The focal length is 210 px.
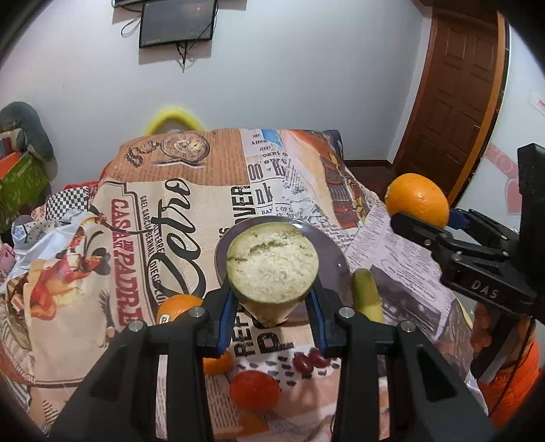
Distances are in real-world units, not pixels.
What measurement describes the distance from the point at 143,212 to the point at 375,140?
2027mm

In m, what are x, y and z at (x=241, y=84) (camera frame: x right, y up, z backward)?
(-0.187, 0.791, -1.042)

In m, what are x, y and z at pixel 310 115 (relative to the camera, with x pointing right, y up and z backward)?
(0.264, 0.742, -1.349)

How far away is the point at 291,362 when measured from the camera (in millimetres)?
197

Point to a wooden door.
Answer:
[453, 98]

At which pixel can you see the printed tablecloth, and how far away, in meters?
[143, 210], 0.330 meters

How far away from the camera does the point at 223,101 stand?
42.50 inches

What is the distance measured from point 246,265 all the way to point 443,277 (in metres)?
0.11

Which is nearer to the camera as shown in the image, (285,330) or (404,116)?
(285,330)

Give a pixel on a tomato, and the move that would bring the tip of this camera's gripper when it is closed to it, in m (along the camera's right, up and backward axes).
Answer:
(254, 389), offset (-0.016, -0.118, -0.010)

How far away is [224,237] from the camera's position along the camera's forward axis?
0.995 feet

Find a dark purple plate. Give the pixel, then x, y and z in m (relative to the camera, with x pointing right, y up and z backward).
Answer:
(332,251), at (0.094, -0.052, -0.320)

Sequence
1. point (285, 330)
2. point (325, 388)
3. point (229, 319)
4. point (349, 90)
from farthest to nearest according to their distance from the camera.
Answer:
point (349, 90)
point (285, 330)
point (325, 388)
point (229, 319)

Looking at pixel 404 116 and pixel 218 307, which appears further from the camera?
pixel 404 116

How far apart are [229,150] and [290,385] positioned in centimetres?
50.6

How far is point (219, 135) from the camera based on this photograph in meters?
0.55

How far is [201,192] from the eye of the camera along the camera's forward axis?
1.303 ft

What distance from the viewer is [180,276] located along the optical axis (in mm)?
258

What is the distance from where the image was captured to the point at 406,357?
47 millimetres

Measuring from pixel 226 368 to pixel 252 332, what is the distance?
2.30 inches

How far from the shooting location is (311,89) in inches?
47.67
